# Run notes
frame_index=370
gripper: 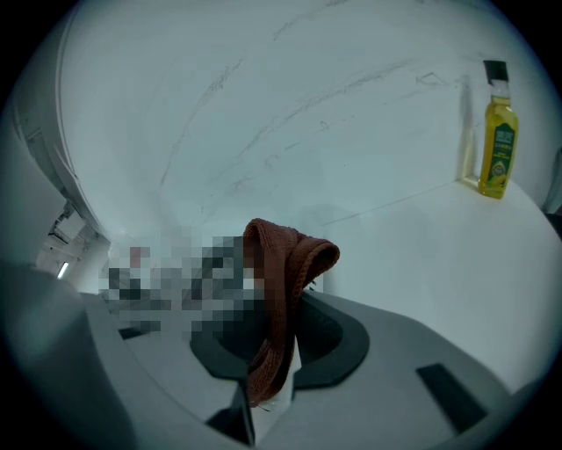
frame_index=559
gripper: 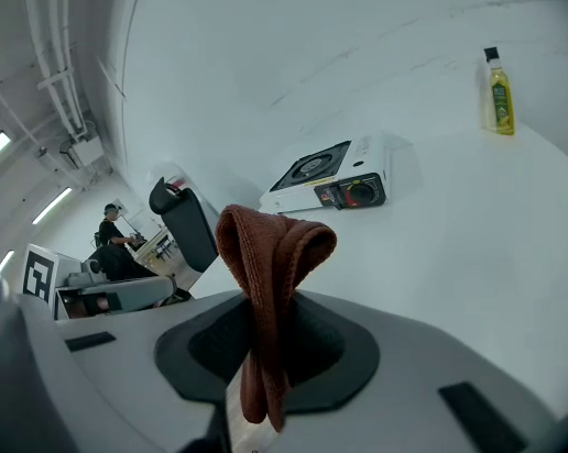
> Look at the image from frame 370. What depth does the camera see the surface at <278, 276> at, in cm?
About 8.8 cm.
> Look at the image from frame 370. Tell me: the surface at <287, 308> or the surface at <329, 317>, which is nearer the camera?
I'd say the surface at <329, 317>.
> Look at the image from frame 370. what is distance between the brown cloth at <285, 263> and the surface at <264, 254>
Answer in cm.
It comes to 1.7 cm.
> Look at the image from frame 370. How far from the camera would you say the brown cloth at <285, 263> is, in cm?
9.6 cm.
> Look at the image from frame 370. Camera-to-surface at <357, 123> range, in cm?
Roughly 13.7 cm.
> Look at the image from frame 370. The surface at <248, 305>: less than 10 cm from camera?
yep
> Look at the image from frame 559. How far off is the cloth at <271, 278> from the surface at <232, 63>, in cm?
About 75.1 cm, straight-line.
